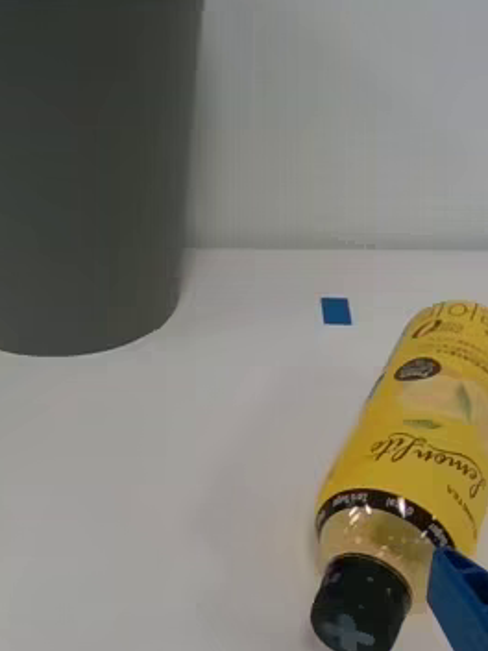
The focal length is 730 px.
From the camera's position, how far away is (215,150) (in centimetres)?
56.5

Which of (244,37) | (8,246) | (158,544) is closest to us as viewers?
(158,544)

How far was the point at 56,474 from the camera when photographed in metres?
0.356

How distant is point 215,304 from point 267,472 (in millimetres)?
178

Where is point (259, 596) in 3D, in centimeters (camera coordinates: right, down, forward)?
(0.6, 11.3, 29.9)

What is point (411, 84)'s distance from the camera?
0.543 meters

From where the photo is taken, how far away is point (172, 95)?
40.8 centimetres

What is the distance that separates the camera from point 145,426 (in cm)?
39.4

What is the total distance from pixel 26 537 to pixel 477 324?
24.2 cm

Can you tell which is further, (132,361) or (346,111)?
(346,111)

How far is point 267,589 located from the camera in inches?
11.93

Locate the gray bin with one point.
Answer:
(47,165)

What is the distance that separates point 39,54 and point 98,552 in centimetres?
23.4

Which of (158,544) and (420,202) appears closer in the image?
(158,544)

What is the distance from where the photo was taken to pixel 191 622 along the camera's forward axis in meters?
0.285

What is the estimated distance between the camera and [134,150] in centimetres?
40.0

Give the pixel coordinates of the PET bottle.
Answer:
(427, 448)

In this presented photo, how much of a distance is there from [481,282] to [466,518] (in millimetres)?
312

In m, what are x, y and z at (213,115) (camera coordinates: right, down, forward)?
(-0.024, -0.155, 0.552)
